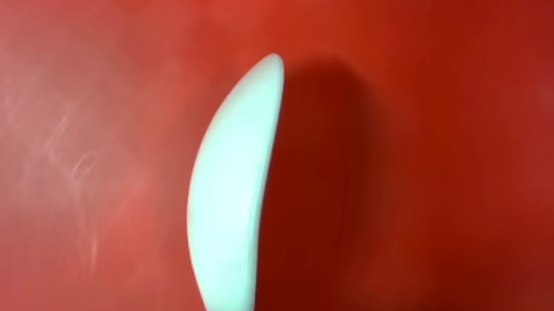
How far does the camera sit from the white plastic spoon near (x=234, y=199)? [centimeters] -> About 9.1 cm.
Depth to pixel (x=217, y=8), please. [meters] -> About 0.108 m.
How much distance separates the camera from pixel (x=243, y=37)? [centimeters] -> About 10.8 cm.
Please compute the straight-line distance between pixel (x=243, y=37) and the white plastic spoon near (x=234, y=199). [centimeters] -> About 3.8 cm.
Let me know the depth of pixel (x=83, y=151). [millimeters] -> About 115 mm.
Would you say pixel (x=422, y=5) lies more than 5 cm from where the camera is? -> Yes.
